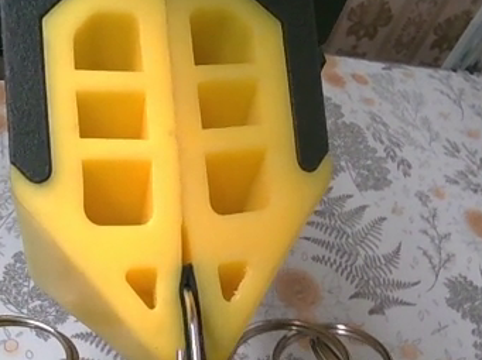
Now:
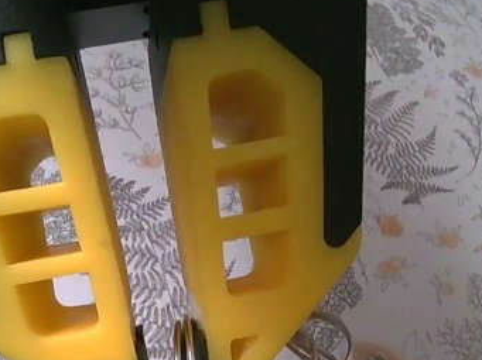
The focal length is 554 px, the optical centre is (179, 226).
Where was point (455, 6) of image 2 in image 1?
[422, 131]
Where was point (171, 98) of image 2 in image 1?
moved
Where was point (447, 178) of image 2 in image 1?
[410, 292]
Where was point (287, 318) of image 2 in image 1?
moved
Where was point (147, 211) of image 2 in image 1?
hidden
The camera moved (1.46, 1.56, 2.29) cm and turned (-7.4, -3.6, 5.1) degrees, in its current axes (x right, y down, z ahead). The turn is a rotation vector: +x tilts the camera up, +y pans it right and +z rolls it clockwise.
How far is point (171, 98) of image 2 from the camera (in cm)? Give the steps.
Match in image 1: it moved, so can't triangulate
Depth by eye ≈ 7.9 cm
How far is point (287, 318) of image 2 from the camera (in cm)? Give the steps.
Match in image 1: it moved, so can't triangulate
Depth by eye ≈ 9.1 cm
